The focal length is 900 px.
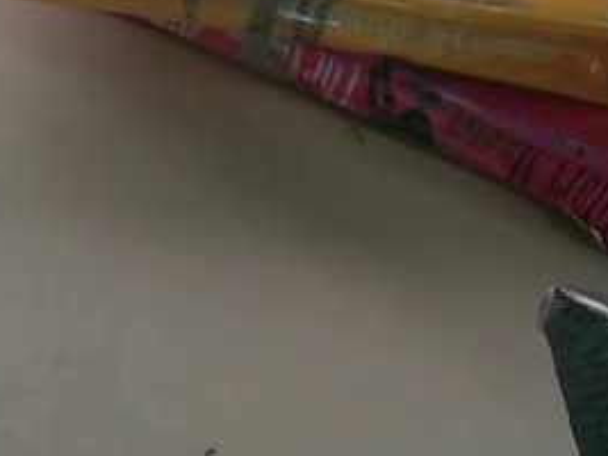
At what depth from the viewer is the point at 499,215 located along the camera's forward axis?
294mm

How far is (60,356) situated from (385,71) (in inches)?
5.66

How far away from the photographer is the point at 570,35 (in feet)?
0.924

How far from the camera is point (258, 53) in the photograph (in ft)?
0.975

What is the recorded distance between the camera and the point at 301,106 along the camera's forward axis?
0.300m

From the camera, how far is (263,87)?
0.988ft

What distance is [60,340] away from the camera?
0.661 feet

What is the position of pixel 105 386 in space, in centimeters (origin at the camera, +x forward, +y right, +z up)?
(19.7, -4.4, -3.5)

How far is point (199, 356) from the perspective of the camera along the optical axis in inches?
8.35

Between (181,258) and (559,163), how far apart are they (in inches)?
4.88

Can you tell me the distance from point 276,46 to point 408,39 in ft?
0.141

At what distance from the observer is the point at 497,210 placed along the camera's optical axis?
0.968 ft

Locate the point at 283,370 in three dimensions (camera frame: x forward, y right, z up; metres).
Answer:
(0.218, -0.005, -0.034)

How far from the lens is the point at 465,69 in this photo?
0.284m

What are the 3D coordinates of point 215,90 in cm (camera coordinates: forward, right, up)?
(29.1, -2.9, 4.4)
